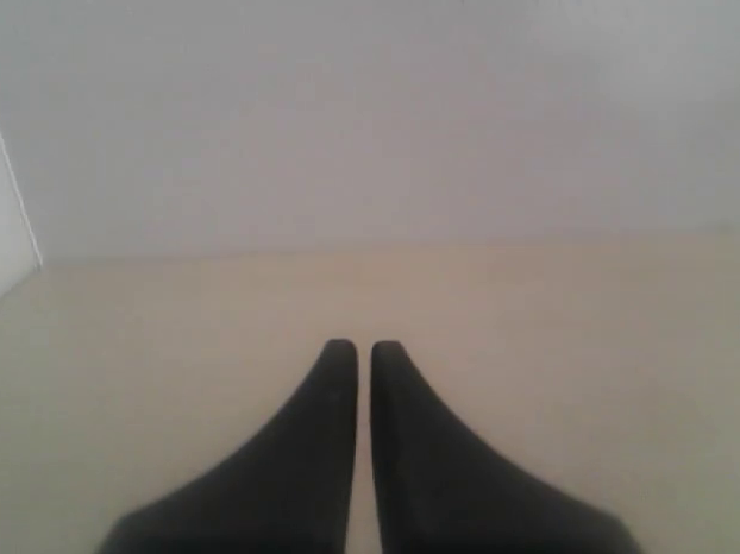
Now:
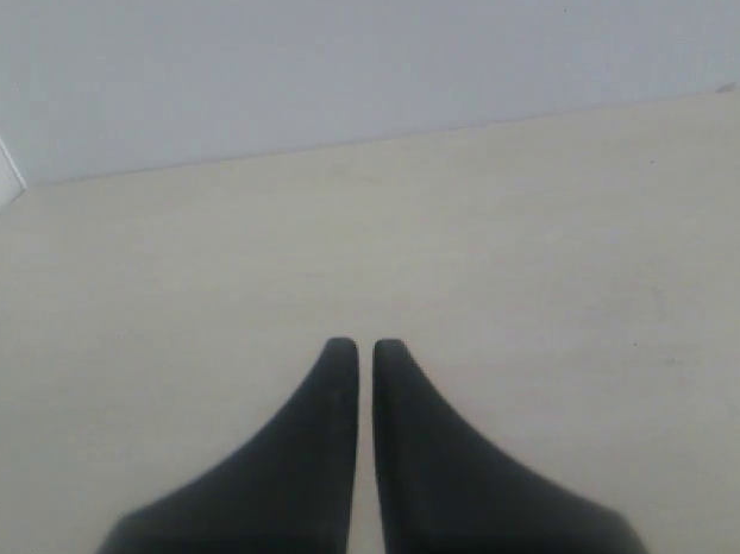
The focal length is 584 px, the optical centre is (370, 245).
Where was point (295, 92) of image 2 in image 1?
[309, 191]
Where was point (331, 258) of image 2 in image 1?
hidden
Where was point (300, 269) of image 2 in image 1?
[300, 366]
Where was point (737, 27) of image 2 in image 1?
[726, 166]
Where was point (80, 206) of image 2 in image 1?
[89, 282]
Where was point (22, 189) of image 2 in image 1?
[37, 266]
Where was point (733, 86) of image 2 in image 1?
[722, 218]
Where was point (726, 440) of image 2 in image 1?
out of view
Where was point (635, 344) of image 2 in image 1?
[627, 474]
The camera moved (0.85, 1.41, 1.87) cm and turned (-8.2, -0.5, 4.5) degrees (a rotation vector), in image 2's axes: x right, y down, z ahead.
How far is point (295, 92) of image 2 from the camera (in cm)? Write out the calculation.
Match in image 1: (309, 191)
Lens distortion: small
Corrected for the turn = (309, 191) rotated by (8.2, 0.5, -4.5) degrees = (305, 110)
Shift in y = 110 − 92 = 18 px
Pixels from centre = 110 − 245 = -135 px
Depth = (focal length × move down − pixels from centre × move ahead) / shift = (584 × 1.41 − (-135) × 1.87) / 18 = (823.44 − (-252.45)) / 18 = 1075.89 / 18 = 59.8 cm
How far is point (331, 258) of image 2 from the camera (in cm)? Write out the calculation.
Match in image 1: hidden, so can't triangulate
Estimated depth ≈ 45.4 cm
